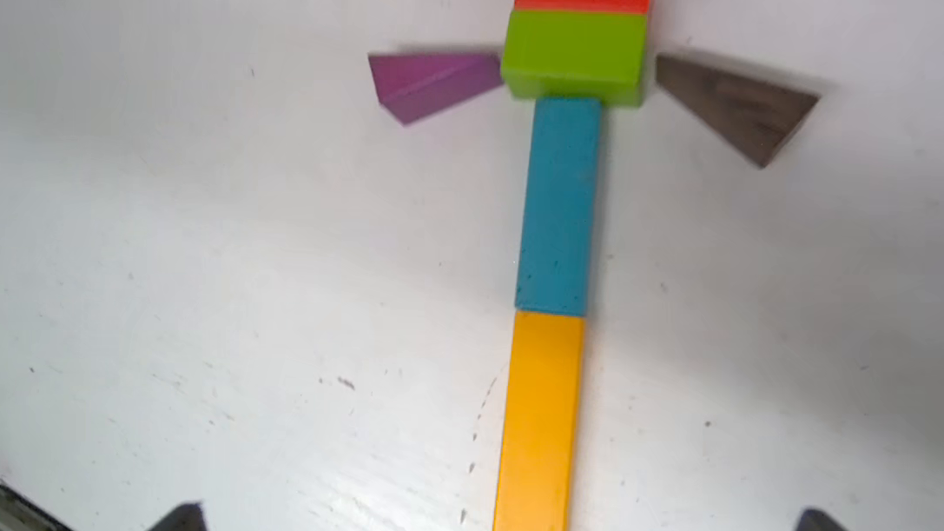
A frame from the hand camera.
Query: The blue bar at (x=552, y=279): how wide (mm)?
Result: 29 millimetres
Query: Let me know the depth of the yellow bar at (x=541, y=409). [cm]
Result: 24.1 centimetres
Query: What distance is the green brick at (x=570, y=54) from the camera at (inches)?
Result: 10.0 inches
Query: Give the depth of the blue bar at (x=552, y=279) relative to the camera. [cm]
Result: 25.0 centimetres
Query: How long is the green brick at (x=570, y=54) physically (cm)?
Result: 6.0 centimetres
